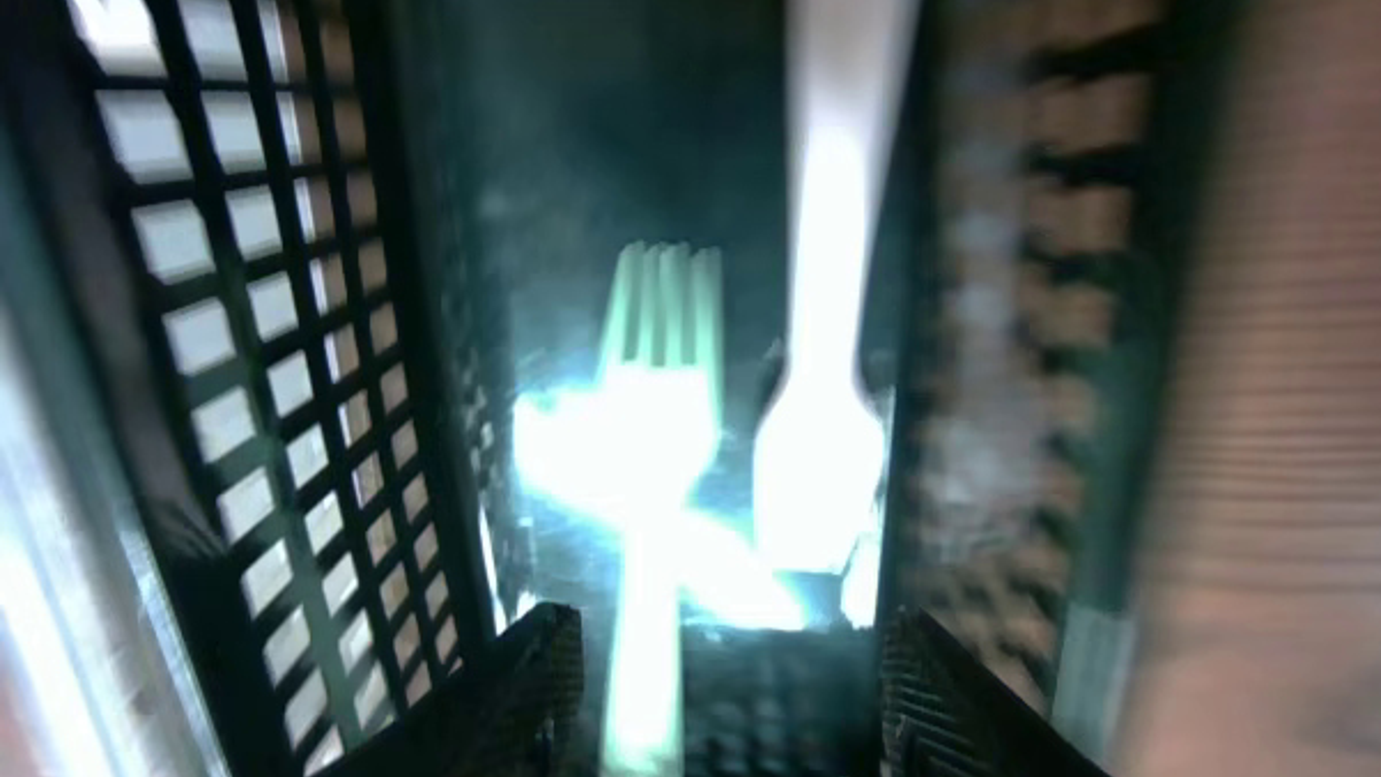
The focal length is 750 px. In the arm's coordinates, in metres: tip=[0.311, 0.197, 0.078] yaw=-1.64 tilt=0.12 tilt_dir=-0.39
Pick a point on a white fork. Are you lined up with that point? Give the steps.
White fork: pixel (660, 332)
Spot straight below the gripper: (716, 433)
Gap right in the image ≈ -0.013 m
Gap up in the image ≈ 0.025 m
Image right, in the arm's axes = (cos(yaw), sin(yaw)) = (cos(-1.64), sin(-1.64)) = (-0.069, -0.998)
Image up, in the arm's axes = (-sin(yaw), cos(yaw)) = (0.998, -0.069)
Move = gap right × image right + gap up × image up = -0.013 × (-0.069, -0.998) + 0.025 × (0.998, -0.069) = (0.026, 0.011) m
Goal = tip + move = (0.311, 0.197) + (0.026, 0.011) = (0.337, 0.208) m
Length of the move = √(0.026² + 0.011²) = 0.028 m
Lined up (within 0.02 m)? 0.028 ≥ 0.02, so no
